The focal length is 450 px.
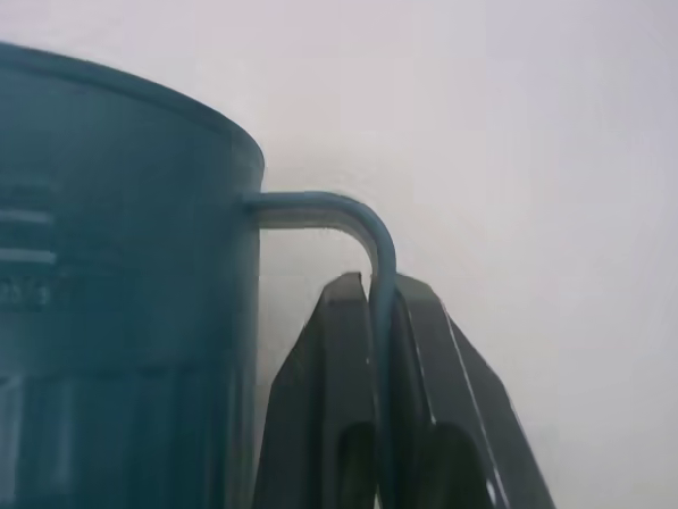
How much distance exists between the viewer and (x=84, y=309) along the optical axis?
2.44 inches

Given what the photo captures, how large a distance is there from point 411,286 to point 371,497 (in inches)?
1.38

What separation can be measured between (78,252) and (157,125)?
0.076 ft

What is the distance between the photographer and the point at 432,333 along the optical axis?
69mm

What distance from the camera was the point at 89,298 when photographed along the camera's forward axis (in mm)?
62

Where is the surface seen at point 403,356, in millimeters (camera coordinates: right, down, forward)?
(10, 15, 67)

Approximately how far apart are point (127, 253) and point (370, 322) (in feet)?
0.13

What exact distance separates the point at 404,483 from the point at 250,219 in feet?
0.17

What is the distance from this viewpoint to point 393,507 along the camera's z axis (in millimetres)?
67

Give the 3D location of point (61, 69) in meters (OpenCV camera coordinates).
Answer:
(-0.040, -0.026, 0.064)

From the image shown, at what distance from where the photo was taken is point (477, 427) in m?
0.06

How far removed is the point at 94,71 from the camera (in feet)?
0.22

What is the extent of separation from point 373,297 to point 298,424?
0.03 meters

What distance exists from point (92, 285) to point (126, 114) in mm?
26

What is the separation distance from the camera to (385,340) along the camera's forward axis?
0.244 feet

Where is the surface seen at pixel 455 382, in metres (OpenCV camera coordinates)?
(0.016, 0.018, 0.062)

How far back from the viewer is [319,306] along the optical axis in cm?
7.7

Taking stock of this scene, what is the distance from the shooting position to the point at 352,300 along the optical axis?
76 millimetres
